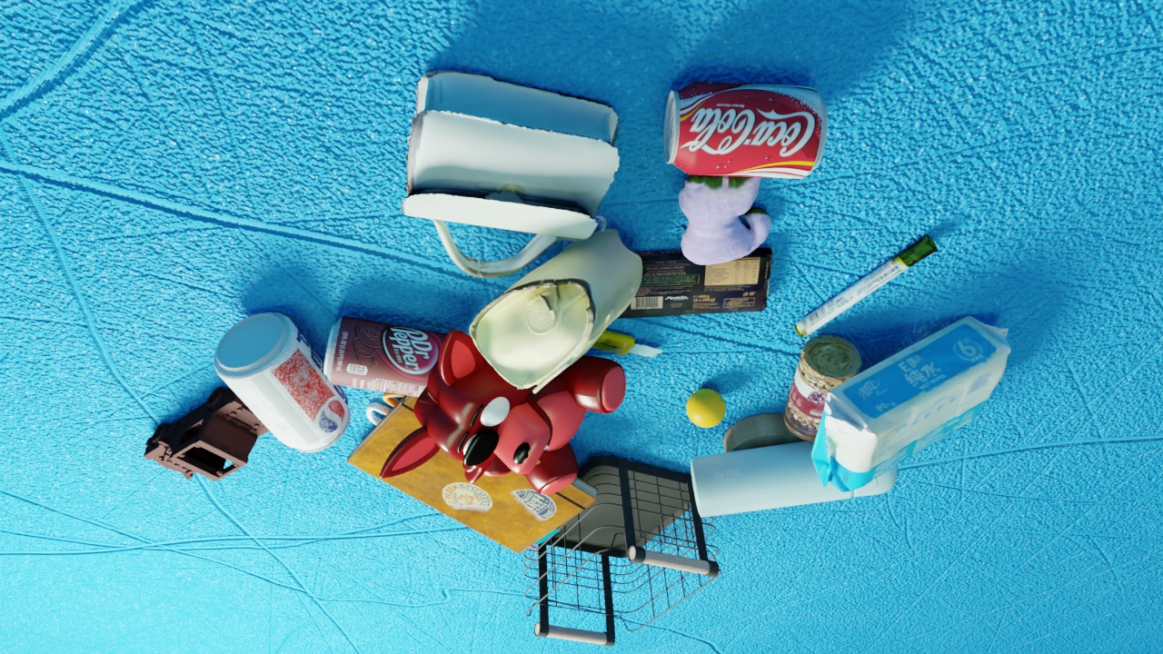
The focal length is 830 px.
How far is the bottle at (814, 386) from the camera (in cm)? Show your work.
Edge pixels: (848, 340), (787, 429)
Real size across the view ≈ 10.6 cm
Size in the image = √((848 - 787)² + (429 - 340)²) = 108 px
Depth = focal length × real size / size in the image = 830 × 10.6 / 108 = 81.5 cm
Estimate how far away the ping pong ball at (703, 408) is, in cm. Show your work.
Edge pixels: (705, 388), (705, 428)
Real size across the view ≈ 4.2 cm
Size in the image = 428 - 388 = 40 px
Depth = focal length × real size / size in the image = 830 × 4.2 / 40 = 87.2 cm
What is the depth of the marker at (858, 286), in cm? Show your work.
Edge pixels: (796, 331), (933, 240)
Real size across the view ≈ 14.8 cm
Size in the image = √((933 - 796)² + (331 - 240)²) = 164 px
Depth = focal length × real size / size in the image = 830 × 14.8 / 164 = 74.9 cm
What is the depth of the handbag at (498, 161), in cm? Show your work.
Edge pixels: (406, 171), (617, 171)
Real size across the view ≈ 15.9 cm
Size in the image = 617 - 406 = 211 px
Depth = focal length × real size / size in the image = 830 × 15.9 / 211 = 62.5 cm
